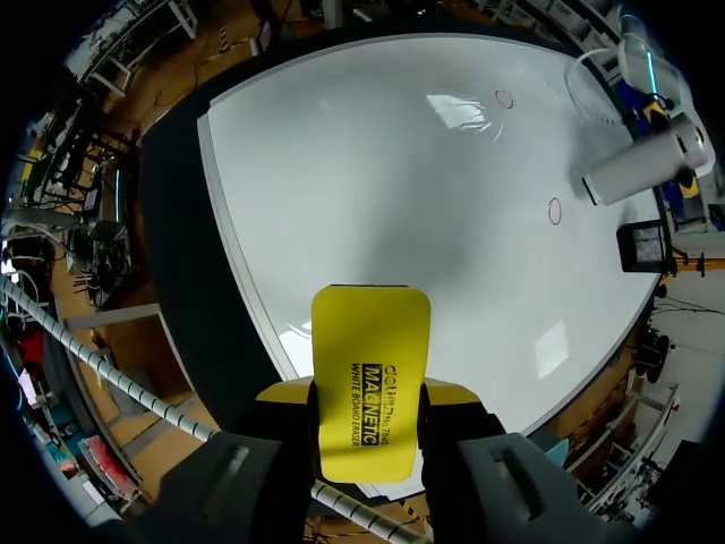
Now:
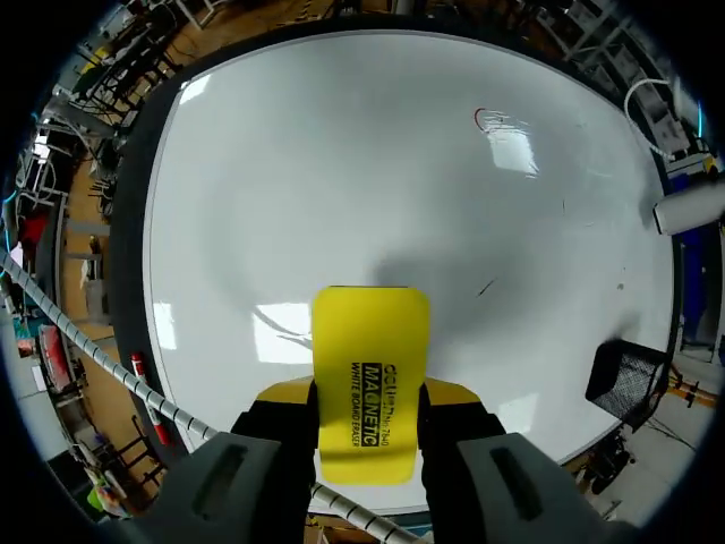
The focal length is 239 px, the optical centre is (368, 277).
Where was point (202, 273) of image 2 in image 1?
[350, 270]
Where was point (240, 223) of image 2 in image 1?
[379, 210]
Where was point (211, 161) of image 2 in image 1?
[307, 164]
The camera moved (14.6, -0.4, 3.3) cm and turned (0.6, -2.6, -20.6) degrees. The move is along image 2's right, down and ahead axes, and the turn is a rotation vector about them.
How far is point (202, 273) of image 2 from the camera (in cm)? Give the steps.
Same point in image 1: (350, 270)
Lens distortion: too large to triangulate
Estimated depth ≈ 17.8 cm
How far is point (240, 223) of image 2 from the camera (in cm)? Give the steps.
Same point in image 1: (379, 210)
Lens distortion: too large to triangulate
Estimated depth ≈ 17.7 cm
